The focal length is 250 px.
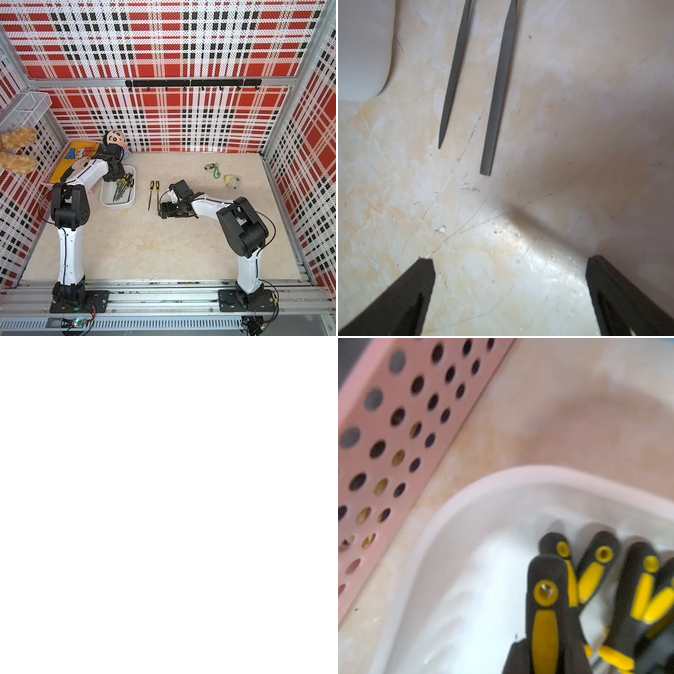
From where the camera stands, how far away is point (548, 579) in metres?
0.087

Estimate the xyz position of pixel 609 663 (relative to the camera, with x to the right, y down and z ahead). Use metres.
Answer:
(0.056, 0.079, 0.123)

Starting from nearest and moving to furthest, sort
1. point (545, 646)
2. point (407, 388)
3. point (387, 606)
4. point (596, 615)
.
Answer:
point (545, 646)
point (407, 388)
point (596, 615)
point (387, 606)

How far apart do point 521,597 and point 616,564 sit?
0.061m

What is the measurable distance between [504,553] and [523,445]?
6.4 centimetres

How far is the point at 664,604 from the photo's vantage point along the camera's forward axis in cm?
11.9

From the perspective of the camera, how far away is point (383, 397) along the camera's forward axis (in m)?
0.096

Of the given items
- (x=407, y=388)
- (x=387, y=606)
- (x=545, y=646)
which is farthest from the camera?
(x=387, y=606)

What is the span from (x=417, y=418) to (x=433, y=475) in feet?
0.159

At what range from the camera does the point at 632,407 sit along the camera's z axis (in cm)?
14.6

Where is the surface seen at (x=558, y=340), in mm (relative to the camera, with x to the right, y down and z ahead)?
(34, -98, 156)

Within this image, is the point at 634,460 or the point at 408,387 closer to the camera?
the point at 408,387

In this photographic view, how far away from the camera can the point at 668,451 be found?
5.53 inches

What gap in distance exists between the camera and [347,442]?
0.310 ft

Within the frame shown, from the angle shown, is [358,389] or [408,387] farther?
[408,387]

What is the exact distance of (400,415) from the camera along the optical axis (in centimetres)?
11.2

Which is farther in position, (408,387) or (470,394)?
(470,394)

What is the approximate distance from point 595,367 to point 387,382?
0.120 meters

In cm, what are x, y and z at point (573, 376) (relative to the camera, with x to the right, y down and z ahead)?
(4.4, -7.6, 15.3)

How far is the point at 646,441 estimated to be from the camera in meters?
0.143

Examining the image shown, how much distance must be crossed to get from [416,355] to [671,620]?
0.541 ft

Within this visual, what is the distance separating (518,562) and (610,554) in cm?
5.5

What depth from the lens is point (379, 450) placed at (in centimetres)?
11.2
